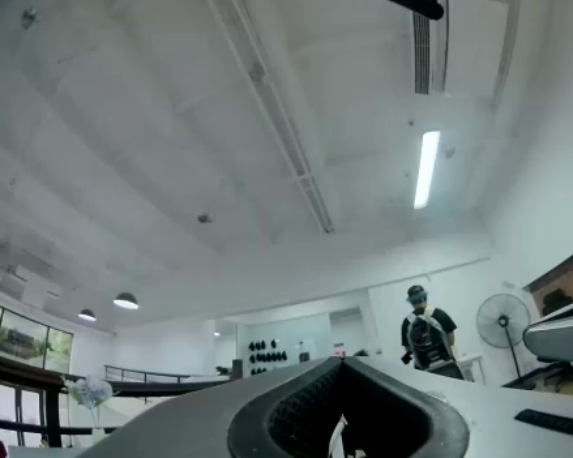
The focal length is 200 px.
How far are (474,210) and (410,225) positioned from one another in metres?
1.472

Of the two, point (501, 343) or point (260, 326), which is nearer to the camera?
point (501, 343)

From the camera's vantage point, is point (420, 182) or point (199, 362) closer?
point (420, 182)

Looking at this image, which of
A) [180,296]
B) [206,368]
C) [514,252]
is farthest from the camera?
[180,296]

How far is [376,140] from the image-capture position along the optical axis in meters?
2.381

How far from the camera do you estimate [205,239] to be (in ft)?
13.682

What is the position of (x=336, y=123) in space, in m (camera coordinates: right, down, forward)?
(0.553, -1.327, 2.297)

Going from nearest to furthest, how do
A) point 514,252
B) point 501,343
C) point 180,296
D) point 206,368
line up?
point 501,343
point 514,252
point 206,368
point 180,296

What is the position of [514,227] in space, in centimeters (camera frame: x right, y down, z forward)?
(346.6, -19.6, 179.5)

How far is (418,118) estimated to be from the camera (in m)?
2.016

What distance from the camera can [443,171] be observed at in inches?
96.30

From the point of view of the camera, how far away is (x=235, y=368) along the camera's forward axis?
3084mm

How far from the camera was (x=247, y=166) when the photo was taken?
2901 millimetres

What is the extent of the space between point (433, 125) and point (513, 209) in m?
1.873

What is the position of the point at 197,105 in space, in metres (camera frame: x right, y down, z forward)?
(-1.091, -1.463, 2.210)

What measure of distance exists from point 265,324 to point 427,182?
16.460ft

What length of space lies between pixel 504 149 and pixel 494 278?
2.191 metres

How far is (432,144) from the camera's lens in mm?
1664

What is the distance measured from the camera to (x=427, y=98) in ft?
5.871

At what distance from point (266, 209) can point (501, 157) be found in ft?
13.358

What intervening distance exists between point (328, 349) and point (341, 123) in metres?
4.670

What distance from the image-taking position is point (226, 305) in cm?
393.2
